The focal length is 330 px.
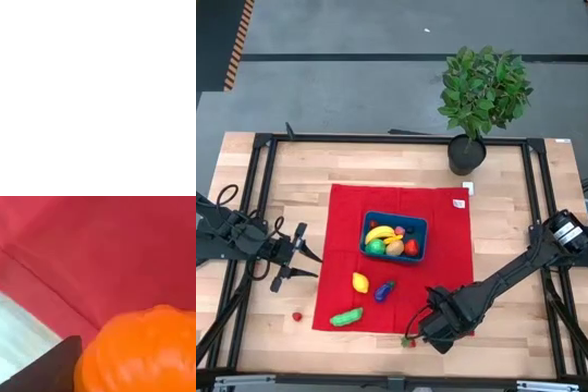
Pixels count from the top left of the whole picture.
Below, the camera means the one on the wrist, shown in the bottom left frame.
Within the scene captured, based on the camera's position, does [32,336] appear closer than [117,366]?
No

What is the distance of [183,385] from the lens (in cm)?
7.8

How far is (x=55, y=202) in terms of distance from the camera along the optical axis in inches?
4.41

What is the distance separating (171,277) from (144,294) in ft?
0.039

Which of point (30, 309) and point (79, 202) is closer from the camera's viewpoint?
point (79, 202)

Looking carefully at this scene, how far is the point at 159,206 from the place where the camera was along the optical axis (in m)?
0.108

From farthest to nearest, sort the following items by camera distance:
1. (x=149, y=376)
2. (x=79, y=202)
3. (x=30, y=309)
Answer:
(x=30, y=309), (x=79, y=202), (x=149, y=376)

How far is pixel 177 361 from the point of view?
8.0 centimetres

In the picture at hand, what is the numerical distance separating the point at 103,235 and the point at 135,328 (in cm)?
4.1

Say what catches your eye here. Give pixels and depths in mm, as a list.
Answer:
- orange ribbed toy fruit [167, 387]: 78 mm

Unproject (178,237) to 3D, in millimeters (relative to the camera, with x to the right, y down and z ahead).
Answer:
(28, -20, 111)

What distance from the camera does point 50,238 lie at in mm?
118

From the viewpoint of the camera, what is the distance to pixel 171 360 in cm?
8.0

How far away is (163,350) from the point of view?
0.082 m

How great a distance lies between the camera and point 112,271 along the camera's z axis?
12.0cm

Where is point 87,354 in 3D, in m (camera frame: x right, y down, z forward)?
(-0.002, 0.016, 0.087)

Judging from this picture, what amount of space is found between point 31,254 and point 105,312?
1.36 inches

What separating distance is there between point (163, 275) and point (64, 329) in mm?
45
